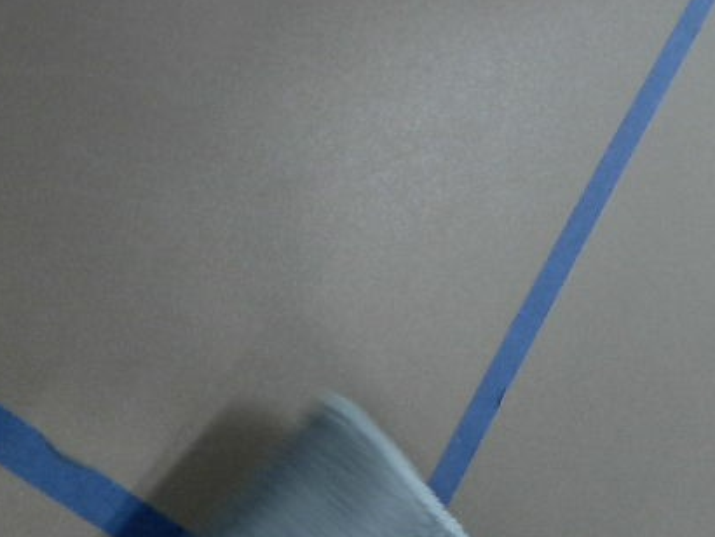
(1) Estimate depth: the point at (494, 372). Answer in inches. A rough figure will do.
Solution: Roughly 10 inches from the viewpoint.
(2) I'm wondering how far the point at (449, 311) is from the point at (708, 176). Answer in inches. A rough figure will do.
Solution: Looks like 5 inches.
(3) Say the depth of the point at (157, 126). Answer in inches. A rough figure will do.
Solution: Approximately 8 inches.
(4) How far is the point at (473, 117) from where the picture was taken in inches? A rough figure will do.
Solution: About 10 inches.
(5) From where this photo was taken, how far away is the point at (663, 534) in inches? A rough figure will do.
Solution: About 11 inches from the camera.
(6) depth from camera for the point at (708, 176)
Answer in inches. A rough figure will do.
Solution: Close to 12 inches.
(7) What's the distance to the point at (449, 311) from the camera position in inches? A rough figure will do.
Solution: Roughly 9 inches from the viewpoint.
(8) Give me the direct distance from the point at (245, 436) to the point at (663, 534). Answer in inches. A rough figure will do.
Solution: About 6 inches, straight-line.
